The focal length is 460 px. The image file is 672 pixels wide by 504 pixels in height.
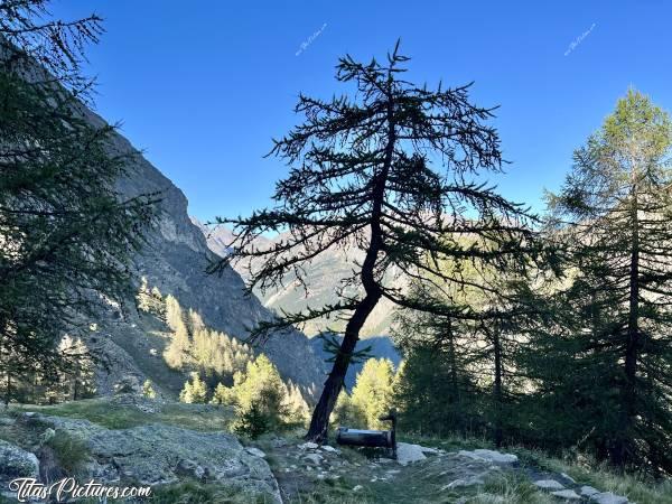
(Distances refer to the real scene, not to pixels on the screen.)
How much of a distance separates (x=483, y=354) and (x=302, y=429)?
10557mm

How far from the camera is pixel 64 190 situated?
8.44m

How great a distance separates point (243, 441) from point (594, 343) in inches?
486

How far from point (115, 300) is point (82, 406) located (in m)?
26.3

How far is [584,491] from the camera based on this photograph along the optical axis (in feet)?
26.2

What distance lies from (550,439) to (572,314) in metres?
8.12

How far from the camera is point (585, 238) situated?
1542cm

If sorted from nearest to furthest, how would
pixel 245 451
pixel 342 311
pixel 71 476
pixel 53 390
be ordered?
pixel 71 476 → pixel 245 451 → pixel 342 311 → pixel 53 390

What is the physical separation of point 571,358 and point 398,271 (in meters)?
8.75

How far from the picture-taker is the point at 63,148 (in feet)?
27.0

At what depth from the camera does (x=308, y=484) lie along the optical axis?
25.7 ft

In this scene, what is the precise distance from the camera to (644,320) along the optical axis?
15.1m

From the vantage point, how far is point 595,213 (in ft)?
49.8

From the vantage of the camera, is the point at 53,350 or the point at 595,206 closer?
the point at 53,350

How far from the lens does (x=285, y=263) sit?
34.2 ft

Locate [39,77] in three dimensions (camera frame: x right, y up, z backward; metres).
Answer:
(-6.38, 3.75, -9.97)

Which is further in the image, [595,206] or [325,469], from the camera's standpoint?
[595,206]

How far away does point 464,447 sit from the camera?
12391 mm

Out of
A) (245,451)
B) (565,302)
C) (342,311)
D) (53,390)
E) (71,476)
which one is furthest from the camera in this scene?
(53,390)

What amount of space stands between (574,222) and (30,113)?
15.1 m

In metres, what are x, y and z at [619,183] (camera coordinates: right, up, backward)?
(9.13, 2.21, -14.88)

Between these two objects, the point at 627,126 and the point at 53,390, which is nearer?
the point at 627,126

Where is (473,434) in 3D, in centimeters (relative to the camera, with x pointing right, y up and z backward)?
(675, -896, -2280)
